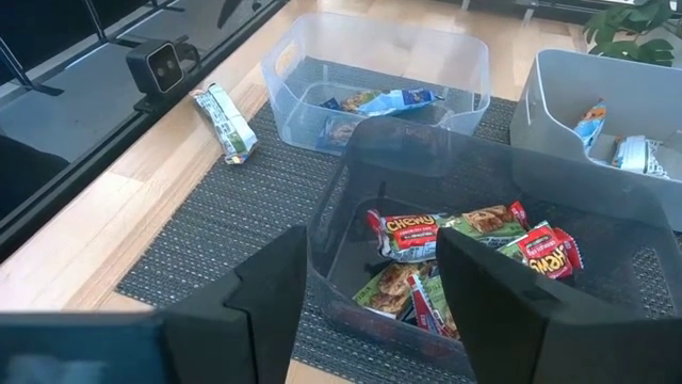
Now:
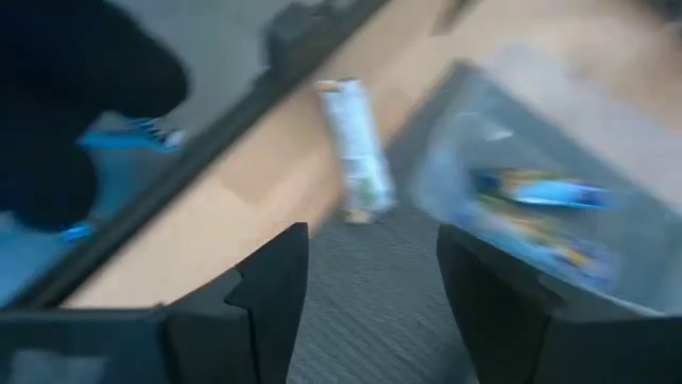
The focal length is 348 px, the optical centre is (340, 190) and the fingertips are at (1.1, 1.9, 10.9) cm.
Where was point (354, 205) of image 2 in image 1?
[230, 154]
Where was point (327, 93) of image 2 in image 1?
[198, 95]
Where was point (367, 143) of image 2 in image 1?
[231, 112]
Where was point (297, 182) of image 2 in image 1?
[182, 155]
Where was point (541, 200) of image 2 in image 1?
[382, 111]
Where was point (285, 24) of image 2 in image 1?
[140, 51]
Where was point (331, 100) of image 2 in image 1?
[200, 97]
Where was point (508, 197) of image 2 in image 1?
[354, 115]
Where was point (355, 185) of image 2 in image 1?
[227, 140]
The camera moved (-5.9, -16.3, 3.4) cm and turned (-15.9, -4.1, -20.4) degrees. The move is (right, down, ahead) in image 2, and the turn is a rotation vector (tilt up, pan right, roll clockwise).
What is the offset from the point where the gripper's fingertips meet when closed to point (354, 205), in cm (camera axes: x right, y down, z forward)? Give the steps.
Same point in image 1: (230, 154)
Lens distortion: small
Without the rotation = (230, 154) rotated by (15.9, 4.1, 20.4) degrees = (287, 19)
Parallax in y = 19 - 205 = -186 px
Pixels from centre = 19 - 190 = -171 px
Depth = (focal length × move down - pixels from centre × move ahead) / parallax = (348 × (-16.3) - (-171) × 3.4) / (-186) = (-5672.4 - (-581.4)) / (-186) = -5091 / (-186) = 27.4 cm
Right of the camera = (x - centre x) × depth / focal length = (354 - 340) × 27.4 / 348 = 1.1 cm
Down from the camera = (y - centre y) × depth / focal length = (205 - 190) × 27.4 / 348 = 1.2 cm
From the fingertips = (right, down, depth) - fingertips = (1.1, 1.2, 27.4) - (1.1, 1.9, 10.9) = (0.0, -0.7, 16.5) cm
Would the fingertips close on that exact spot? no
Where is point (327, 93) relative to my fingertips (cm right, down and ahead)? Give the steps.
Same point in image 1: (198, 95)
Lens distortion: small
Without the rotation = (198, 95) rotated by (15.9, 4.1, 20.4) degrees = (273, -62)
Parallax in y = -62 - 93 = -155 px
Pixels from centre = -62 - 190 = -252 px
Depth = (focal length × move down - pixels from centre × move ahead) / parallax = (348 × (-16.3) - (-252) × 3.4) / (-155) = (-5672.4 - (-856.8)) / (-155) = -4815.6 / (-155) = 31.1 cm
Right of the camera = (x - centre x) × depth / focal length = (327 - 340) × 31.1 / 348 = -1.2 cm
Down from the camera = (y - centre y) × depth / focal length = (93 - 190) × 31.1 / 348 = -8.7 cm
From the fingertips = (right, down, depth) - fingertips = (-1.2, -8.7, 31.1) - (1.1, 1.9, 10.9) = (-2.3, -10.6, 20.2) cm
Would the fingertips close on that exact spot? no
